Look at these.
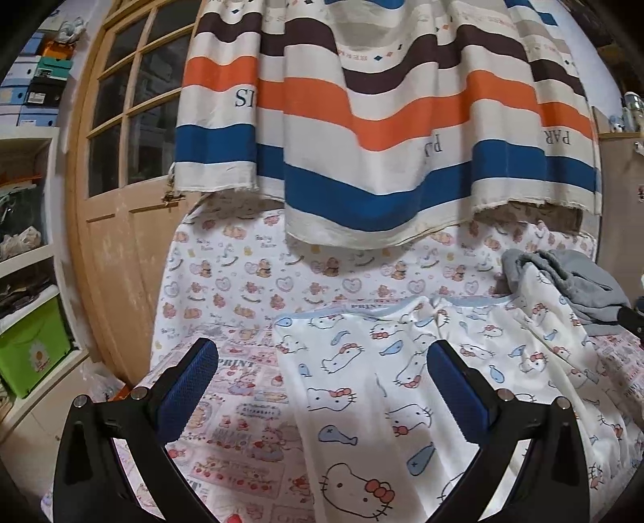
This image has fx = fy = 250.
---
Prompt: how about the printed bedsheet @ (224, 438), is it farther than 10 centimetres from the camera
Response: Yes

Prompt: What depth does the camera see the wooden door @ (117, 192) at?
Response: 61.2 centimetres

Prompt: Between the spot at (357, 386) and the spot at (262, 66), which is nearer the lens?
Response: The spot at (357, 386)

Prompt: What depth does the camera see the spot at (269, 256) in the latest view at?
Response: 45.7 centimetres

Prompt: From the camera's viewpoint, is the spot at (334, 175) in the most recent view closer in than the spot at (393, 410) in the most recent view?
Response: No

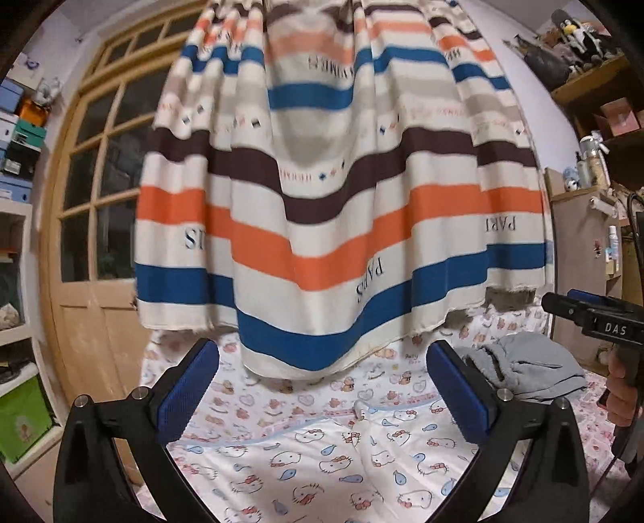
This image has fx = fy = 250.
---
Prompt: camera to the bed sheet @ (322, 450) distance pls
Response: 32.2 centimetres

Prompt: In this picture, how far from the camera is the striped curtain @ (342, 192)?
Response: 43.9 centimetres

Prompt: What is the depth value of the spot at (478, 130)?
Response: 48.5 centimetres

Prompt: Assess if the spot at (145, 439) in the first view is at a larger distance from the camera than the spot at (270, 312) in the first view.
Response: No

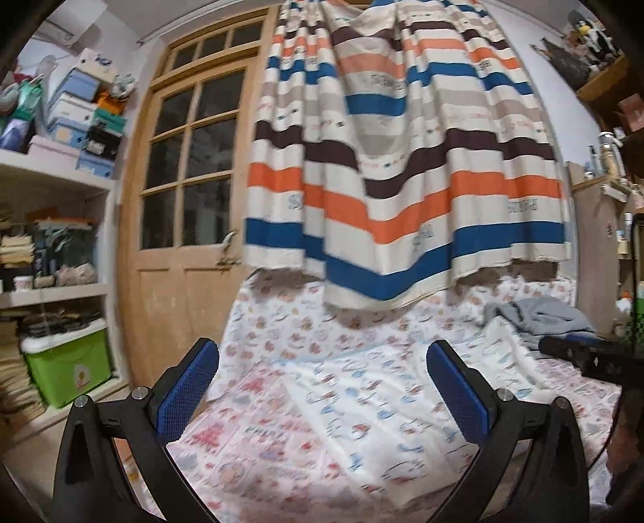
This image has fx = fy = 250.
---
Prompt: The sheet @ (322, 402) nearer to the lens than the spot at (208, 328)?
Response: Yes

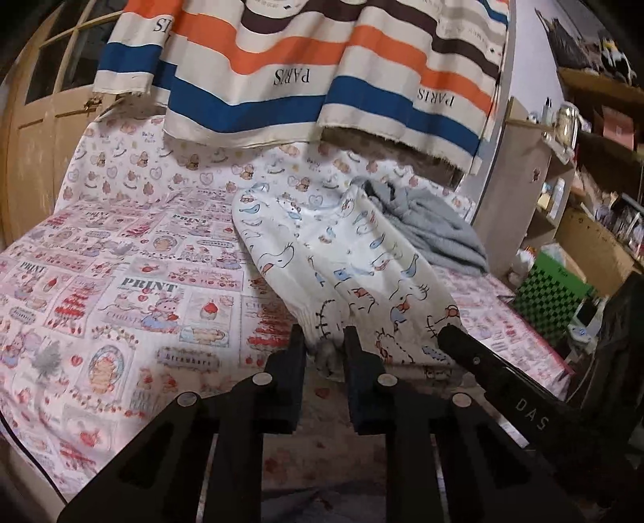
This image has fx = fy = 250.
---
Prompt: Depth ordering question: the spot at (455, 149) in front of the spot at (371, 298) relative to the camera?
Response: No

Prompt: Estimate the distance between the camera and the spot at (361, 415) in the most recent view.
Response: 6.5 centimetres

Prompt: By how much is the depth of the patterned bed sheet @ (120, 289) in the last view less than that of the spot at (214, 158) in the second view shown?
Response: 29.3 centimetres

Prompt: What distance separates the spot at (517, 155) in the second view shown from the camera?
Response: 43.7 centimetres

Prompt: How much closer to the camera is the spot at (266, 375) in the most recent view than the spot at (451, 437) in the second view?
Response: 22.3 centimetres

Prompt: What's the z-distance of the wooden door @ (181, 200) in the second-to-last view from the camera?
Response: 89.1 centimetres

